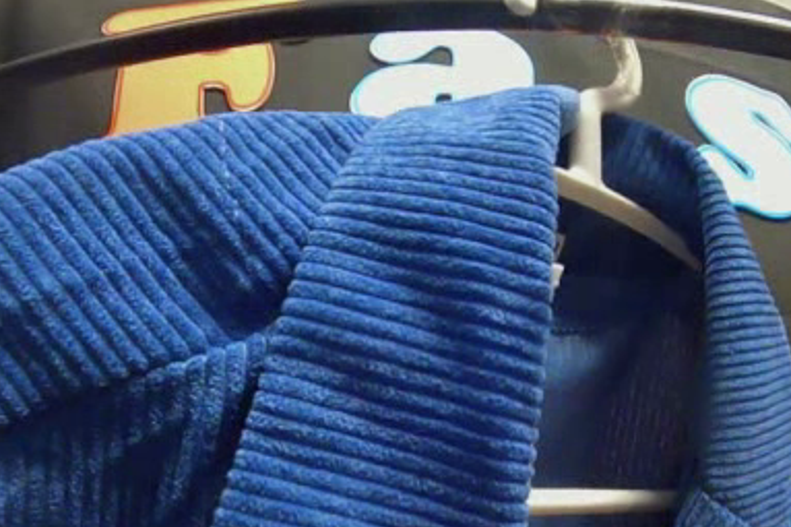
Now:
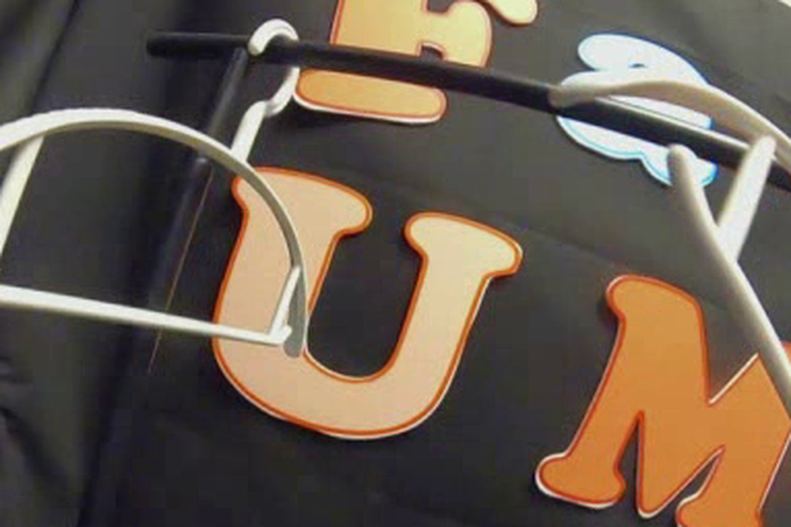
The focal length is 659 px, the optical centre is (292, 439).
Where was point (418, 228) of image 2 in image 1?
hidden
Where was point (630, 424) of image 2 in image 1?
hidden
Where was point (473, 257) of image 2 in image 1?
hidden
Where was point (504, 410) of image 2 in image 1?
hidden
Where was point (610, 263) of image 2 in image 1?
hidden
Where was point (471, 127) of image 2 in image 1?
hidden
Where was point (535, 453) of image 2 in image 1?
hidden
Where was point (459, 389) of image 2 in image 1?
hidden
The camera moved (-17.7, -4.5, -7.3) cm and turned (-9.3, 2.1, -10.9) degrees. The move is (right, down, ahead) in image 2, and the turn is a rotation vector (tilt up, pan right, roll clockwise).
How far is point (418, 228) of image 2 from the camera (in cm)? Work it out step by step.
Match in image 1: hidden, so can't triangulate
Estimated depth ≈ 67.3 cm
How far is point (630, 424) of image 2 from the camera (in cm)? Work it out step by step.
Match in image 1: hidden, so can't triangulate
Estimated depth ≈ 68.3 cm
